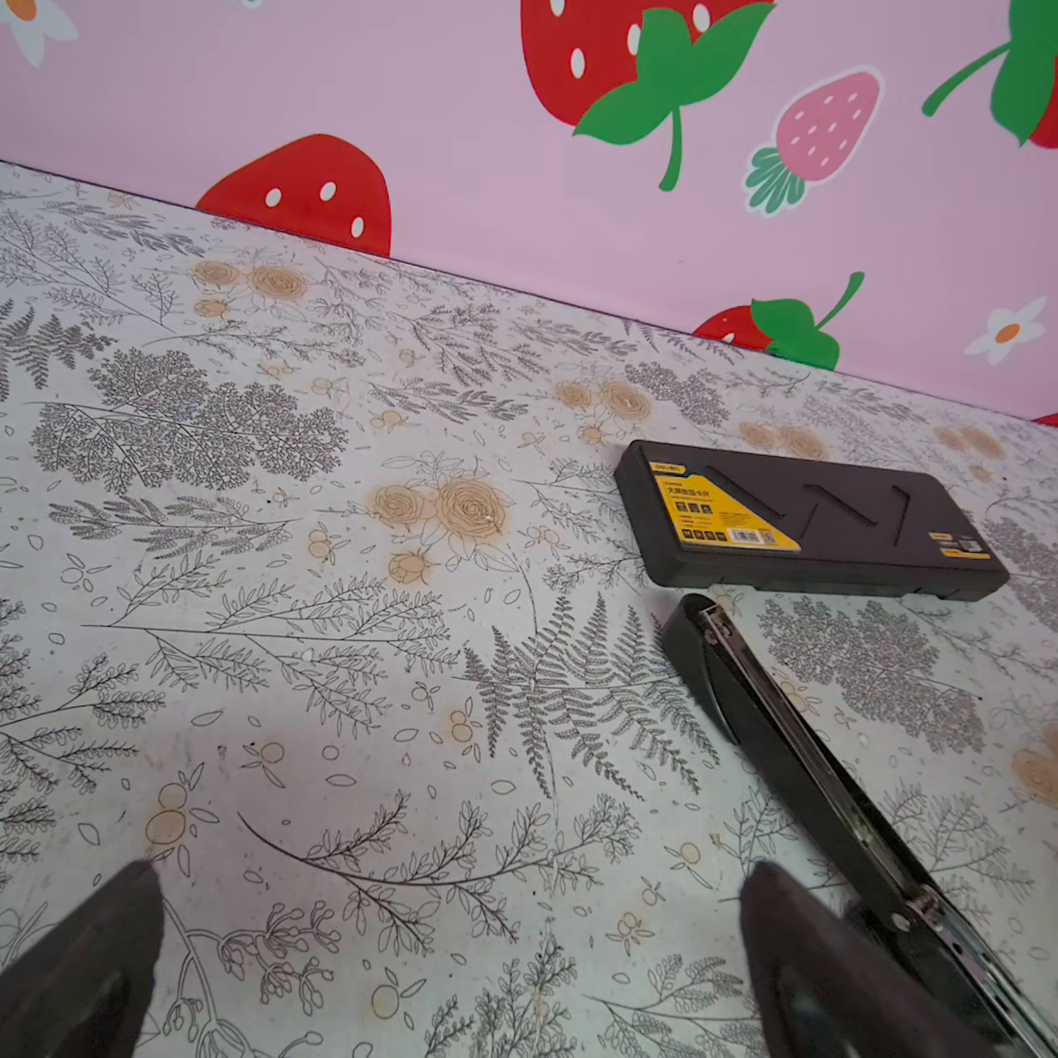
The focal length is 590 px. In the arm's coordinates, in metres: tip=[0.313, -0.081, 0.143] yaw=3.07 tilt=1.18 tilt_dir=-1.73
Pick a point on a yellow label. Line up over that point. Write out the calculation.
Yellow label: pixel (711, 519)
Spot straight below the gripper: (360, 999)
Offset right in the image: about 0.177 m
Offset up in the image: about 0.208 m
Image right, in the arm's axes = (cos(yaw), sin(yaw)) = (cos(3.07), sin(3.07)) = (-0.997, 0.072)
Image up, in the arm's axes = (-sin(yaw), cos(yaw)) = (-0.072, -0.997)
Move = offset right * image right + offset up * image up = 0.177 * (-0.997, 0.072) + 0.208 * (-0.072, -0.997) = (-0.191, -0.195) m
Target = tip + move = (0.313, -0.081) + (-0.191, -0.195) = (0.122, -0.276) m
Distance to move = sqrt((-0.191)^2 + (-0.195)^2) = 0.273 m
Lined up before moving (within 0.02 m)? 0.273 >= 0.02, so no
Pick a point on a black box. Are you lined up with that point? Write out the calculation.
Black box: pixel (776, 523)
Spot straight below the gripper: (360, 999)
Offset right in the image: about 0.223 m
Offset up in the image: about 0.216 m
Image right, in the arm's axes = (cos(yaw), sin(yaw)) = (cos(3.07), sin(3.07)) = (-0.997, 0.072)
Image up, in the arm's axes = (-sin(yaw), cos(yaw)) = (-0.072, -0.997)
Move = offset right * image right + offset up * image up = 0.223 * (-0.997, 0.072) + 0.216 * (-0.072, -0.997) = (-0.238, -0.199) m
Target = tip + move = (0.313, -0.081) + (-0.238, -0.199) = (0.075, -0.280) m
Distance to move = sqrt((-0.238)^2 + (-0.199)^2) = 0.310 m
Lined up (within 0.02 m)? 0.310 >= 0.02, so no
